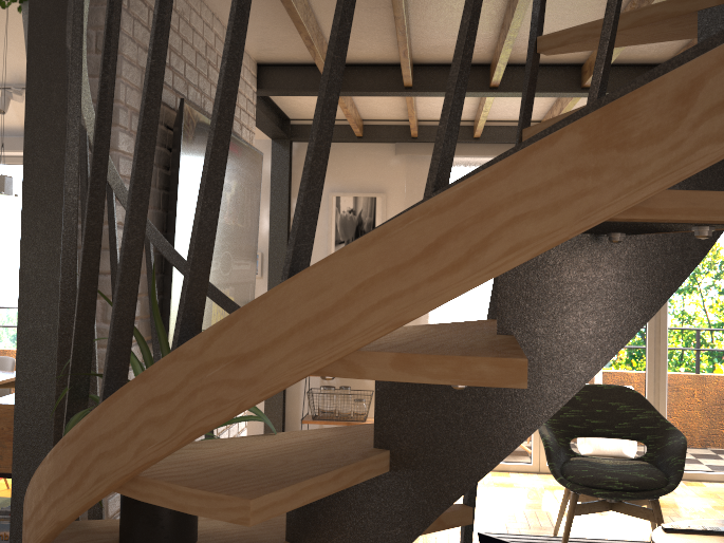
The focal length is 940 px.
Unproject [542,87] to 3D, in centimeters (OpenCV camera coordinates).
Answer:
(91, -93, 473)

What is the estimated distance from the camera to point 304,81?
4821 millimetres

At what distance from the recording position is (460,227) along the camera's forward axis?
4.10 feet

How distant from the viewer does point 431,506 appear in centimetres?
175

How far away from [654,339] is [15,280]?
4.82m

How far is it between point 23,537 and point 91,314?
1.62ft

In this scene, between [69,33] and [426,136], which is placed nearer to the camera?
[69,33]

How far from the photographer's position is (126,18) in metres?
2.72

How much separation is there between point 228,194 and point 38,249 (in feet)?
4.20

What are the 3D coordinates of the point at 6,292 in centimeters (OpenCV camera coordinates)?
(-276, 16, 719)

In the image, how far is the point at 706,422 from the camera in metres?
6.79

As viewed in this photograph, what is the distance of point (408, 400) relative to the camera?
1770mm

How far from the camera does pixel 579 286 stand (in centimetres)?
171

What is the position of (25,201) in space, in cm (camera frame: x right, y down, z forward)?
(-94, -20, 259)

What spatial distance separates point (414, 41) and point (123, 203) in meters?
2.13

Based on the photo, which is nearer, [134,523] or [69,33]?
[134,523]

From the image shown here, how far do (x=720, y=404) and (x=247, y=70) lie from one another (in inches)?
169

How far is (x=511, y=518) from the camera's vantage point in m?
5.61

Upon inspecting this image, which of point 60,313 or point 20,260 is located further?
point 20,260

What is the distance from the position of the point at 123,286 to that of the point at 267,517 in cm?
49

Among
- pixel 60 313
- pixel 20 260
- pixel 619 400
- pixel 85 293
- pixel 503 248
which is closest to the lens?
pixel 503 248

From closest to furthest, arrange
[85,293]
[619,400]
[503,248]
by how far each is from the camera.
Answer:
[503,248] < [85,293] < [619,400]

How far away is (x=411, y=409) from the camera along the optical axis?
5.80 feet
